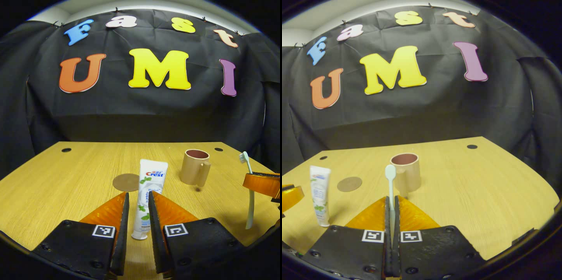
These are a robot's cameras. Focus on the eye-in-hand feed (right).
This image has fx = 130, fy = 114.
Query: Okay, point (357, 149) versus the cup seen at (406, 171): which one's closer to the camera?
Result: The cup seen at (406, 171) is the nearer one.
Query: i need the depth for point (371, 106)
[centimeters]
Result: Roughly 61.5 centimeters from the viewpoint.
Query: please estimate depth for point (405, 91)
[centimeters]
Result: 59.6 centimeters.
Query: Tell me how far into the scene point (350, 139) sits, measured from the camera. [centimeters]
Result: I'd say 67.3 centimeters.
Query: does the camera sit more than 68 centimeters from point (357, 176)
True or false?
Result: False.
